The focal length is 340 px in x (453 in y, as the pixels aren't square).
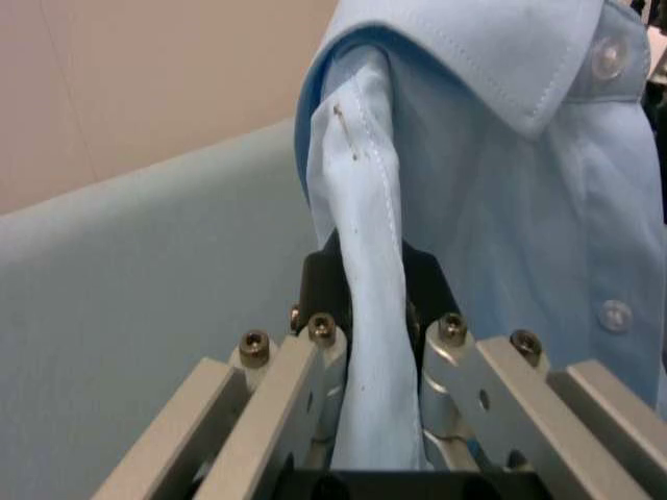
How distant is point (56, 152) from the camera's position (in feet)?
1.74

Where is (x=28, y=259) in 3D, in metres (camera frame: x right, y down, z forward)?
(-0.380, 0.007, 0.423)

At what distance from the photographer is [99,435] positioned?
478 millimetres

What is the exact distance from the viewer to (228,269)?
0.58 m

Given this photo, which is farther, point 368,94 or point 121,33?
point 121,33

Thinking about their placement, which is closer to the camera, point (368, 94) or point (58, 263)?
point (368, 94)

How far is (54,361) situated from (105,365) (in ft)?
0.19

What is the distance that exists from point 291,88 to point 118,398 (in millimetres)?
566

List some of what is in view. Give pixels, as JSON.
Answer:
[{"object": "fabric", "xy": [367, 282]}]

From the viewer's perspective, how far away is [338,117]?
0.407 ft

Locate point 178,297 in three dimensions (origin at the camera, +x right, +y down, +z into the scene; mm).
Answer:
(-236, 53, 526)

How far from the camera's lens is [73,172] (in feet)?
1.79

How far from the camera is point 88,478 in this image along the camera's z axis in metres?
0.47

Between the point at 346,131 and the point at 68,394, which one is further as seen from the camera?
the point at 68,394

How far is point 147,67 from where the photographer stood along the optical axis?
58.8cm

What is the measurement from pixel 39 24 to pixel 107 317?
34.5cm

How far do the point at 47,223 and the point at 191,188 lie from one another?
0.597 feet

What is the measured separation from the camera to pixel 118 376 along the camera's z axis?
0.48 m
